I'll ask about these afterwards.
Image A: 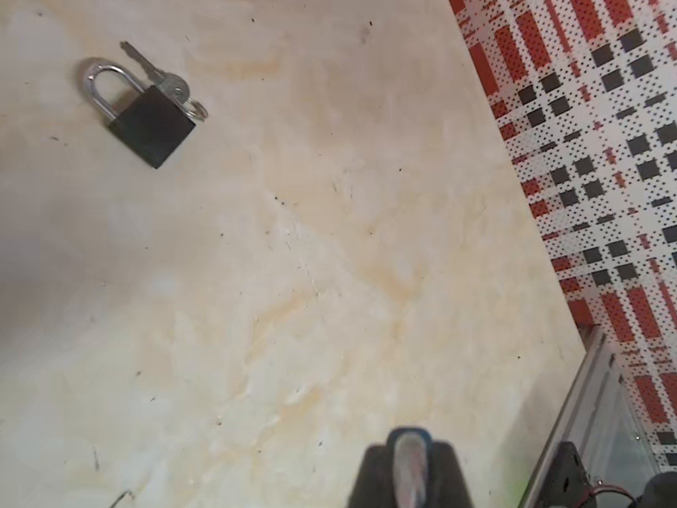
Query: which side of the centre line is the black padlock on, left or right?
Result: left
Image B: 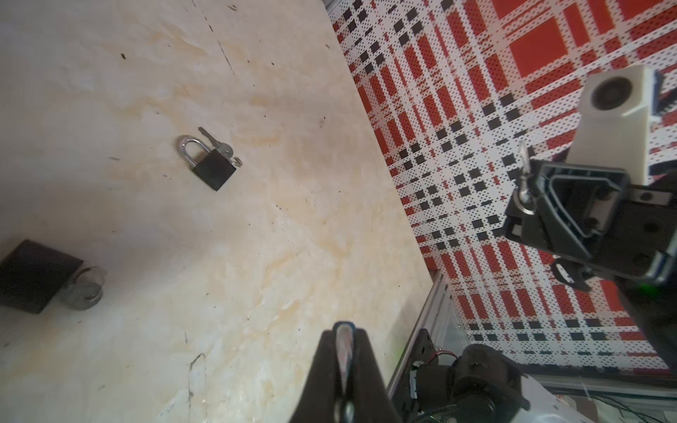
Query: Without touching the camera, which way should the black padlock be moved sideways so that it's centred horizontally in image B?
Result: right
